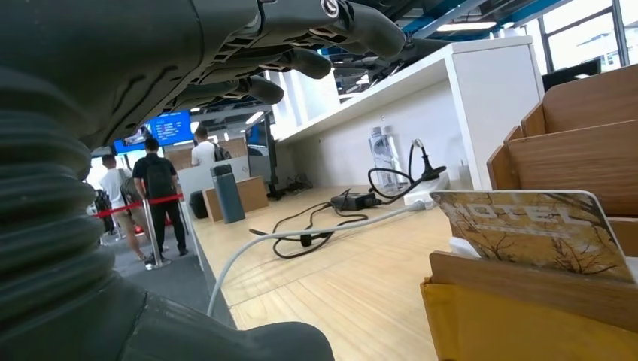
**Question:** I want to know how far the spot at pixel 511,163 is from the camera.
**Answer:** about 24.5 cm

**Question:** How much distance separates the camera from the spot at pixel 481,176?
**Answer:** about 49.8 cm

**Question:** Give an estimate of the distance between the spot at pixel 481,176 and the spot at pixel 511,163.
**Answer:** about 27.3 cm

